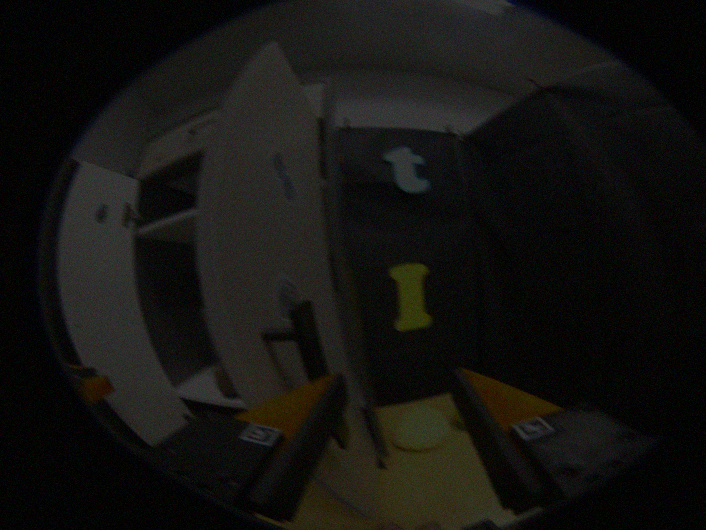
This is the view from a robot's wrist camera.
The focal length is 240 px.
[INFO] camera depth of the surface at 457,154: 1.020 m
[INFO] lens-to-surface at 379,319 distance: 0.959 m
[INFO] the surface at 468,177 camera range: 0.982 m
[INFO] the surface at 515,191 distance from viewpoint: 0.705 m
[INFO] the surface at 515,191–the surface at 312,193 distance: 0.798 m
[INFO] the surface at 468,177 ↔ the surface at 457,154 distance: 0.175 m
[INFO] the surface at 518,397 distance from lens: 0.075 m
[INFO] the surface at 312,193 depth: 0.315 m
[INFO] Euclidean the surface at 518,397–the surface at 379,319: 0.904 m
